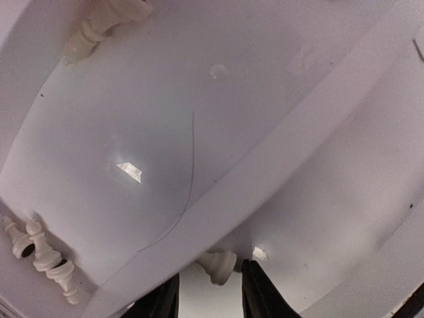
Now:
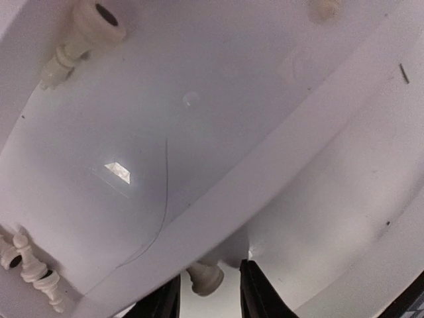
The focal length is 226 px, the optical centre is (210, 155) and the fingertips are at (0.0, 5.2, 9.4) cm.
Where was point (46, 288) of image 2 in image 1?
[60, 278]
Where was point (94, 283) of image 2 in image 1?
[110, 273]
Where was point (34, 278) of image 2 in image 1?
[47, 267]
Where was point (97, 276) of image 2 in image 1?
[114, 265]
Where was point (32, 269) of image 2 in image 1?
[45, 257]
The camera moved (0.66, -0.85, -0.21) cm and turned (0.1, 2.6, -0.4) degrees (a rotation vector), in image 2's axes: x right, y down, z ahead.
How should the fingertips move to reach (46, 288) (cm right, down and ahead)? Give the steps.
Same point in image 1: (60, 278)
Lens distortion: too large to triangulate
Depth by eye ~ 7.9 cm
Right of the camera ~ -8.2 cm
Down from the camera ~ 6.7 cm
From the fingertips = (right, down, depth) - fingertips = (-8.2, 6.7, 7.9) - (0.0, 5.2, 9.4) = (-8.2, 1.5, -1.5) cm
Between the fingers? no
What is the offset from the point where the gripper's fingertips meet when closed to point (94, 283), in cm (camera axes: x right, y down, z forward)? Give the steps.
Same point in image 1: (110, 273)
Lens distortion: too large to triangulate
Depth by eye ~ 9.4 cm
Right of the camera ~ -6.0 cm
Down from the camera ~ 6.6 cm
From the fingertips = (right, down, depth) - fingertips = (-6.0, 6.6, 9.4) - (0.0, 5.2, 9.4) = (-6.0, 1.4, 0.0) cm
Between the fingers? no
